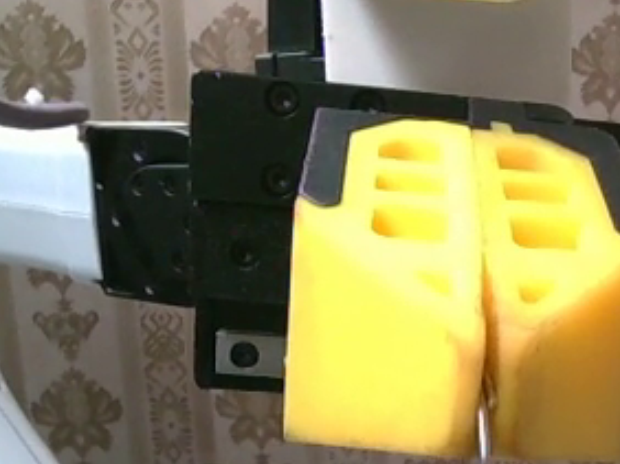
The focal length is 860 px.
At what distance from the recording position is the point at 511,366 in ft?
0.307

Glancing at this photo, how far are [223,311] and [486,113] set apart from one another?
68 millimetres

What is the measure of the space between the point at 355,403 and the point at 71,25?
609mm

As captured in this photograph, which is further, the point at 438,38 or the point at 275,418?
the point at 275,418

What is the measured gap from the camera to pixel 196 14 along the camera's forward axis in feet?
2.175

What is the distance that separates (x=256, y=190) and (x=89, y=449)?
0.593 m

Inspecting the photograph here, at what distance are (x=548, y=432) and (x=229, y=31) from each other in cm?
59.5

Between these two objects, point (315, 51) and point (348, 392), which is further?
point (315, 51)

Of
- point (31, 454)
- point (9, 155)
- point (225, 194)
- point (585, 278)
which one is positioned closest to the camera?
point (585, 278)

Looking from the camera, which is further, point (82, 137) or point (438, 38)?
point (82, 137)

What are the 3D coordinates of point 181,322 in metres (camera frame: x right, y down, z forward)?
(-0.097, 0.071, 0.692)

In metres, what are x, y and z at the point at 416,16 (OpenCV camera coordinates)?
(0.022, -0.043, 0.177)

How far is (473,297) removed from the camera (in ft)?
0.323

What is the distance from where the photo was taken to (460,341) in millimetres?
93

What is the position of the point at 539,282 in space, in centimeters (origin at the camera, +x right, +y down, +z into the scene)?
(2.8, 0.6, 10.4)

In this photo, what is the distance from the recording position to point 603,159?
5.38 inches

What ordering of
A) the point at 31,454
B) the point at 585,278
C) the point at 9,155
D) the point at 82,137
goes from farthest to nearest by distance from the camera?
the point at 31,454 > the point at 9,155 > the point at 82,137 > the point at 585,278

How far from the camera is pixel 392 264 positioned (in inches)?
4.12

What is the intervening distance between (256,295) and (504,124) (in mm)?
62

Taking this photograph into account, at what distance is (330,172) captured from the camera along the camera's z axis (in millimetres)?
126

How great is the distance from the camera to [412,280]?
0.334 ft

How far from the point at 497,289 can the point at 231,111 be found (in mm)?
82

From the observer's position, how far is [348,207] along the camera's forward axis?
117 mm
